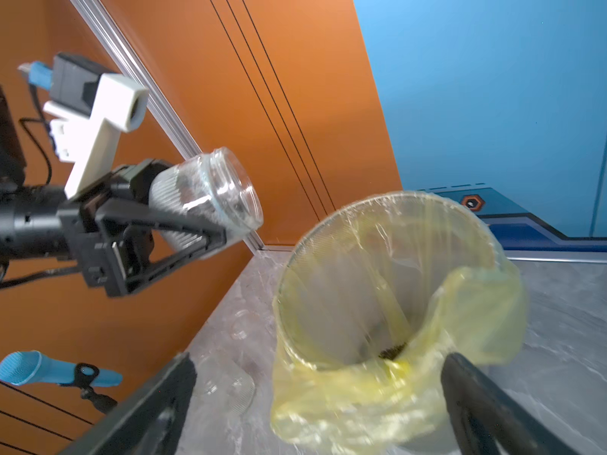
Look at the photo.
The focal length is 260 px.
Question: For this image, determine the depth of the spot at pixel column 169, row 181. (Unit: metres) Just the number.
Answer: 0.208

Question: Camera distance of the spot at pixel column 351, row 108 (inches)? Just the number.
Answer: 20.5

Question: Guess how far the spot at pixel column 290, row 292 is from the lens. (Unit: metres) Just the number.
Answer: 0.352

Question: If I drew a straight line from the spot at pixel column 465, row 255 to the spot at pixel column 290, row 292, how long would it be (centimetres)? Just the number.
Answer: 22.9

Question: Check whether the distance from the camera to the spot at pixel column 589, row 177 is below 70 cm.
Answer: yes

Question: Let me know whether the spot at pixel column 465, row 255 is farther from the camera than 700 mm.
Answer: no

